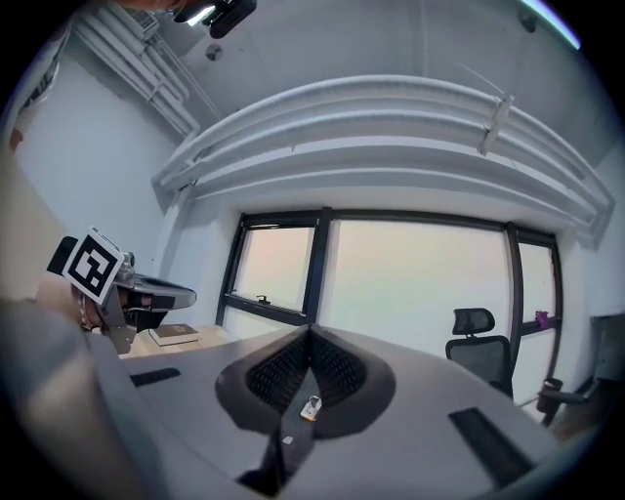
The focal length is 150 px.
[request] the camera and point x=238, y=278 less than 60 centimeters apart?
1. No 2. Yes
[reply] 1
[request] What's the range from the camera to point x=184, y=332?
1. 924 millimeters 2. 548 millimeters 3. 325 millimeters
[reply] 2
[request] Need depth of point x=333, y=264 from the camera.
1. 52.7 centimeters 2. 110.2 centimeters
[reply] 2
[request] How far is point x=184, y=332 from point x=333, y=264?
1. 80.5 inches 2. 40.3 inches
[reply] 2
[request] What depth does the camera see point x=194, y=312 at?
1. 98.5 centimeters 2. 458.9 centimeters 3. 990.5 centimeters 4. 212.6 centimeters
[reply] 1
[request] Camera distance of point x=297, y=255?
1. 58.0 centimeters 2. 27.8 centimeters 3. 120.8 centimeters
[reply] 3
